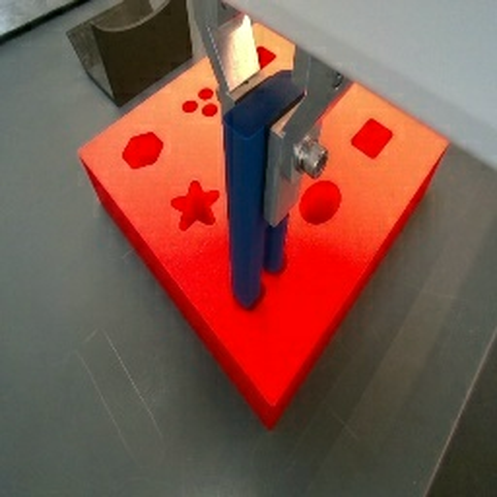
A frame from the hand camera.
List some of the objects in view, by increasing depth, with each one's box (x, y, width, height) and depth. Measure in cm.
1. red shape sorting board: [80, 60, 367, 367]; 24.5 cm
2. dark curved block: [68, 0, 124, 105]; 34.6 cm

